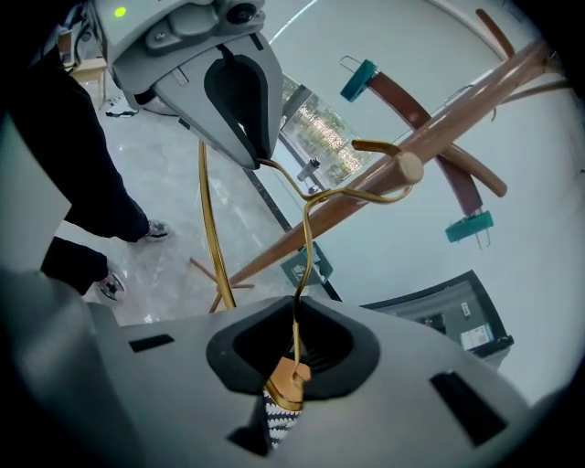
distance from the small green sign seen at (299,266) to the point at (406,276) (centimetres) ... 76.2
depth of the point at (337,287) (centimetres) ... 113.2
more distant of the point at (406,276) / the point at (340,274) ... point at (340,274)
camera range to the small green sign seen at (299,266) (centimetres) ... 91.3
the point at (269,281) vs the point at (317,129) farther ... point at (317,129)
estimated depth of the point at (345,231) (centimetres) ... 93.7
